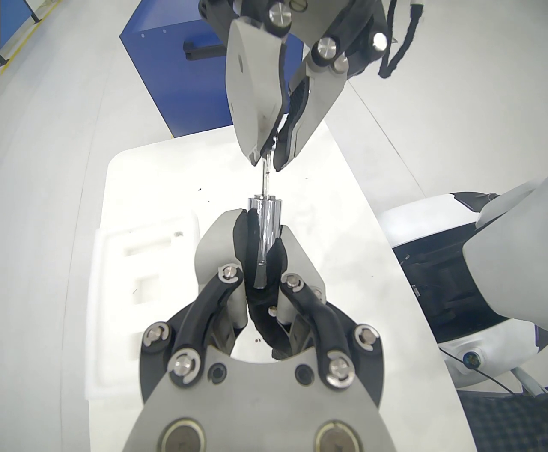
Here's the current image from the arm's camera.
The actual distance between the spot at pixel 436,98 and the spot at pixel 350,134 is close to 82 cm.
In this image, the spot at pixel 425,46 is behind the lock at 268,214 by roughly 164 cm.
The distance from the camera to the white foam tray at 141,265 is 38 cm.
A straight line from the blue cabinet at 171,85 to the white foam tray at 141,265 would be 46 cm long.
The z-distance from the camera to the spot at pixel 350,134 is 134 cm.
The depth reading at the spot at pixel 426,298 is 66 cm.
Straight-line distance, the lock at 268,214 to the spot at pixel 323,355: 7 cm.
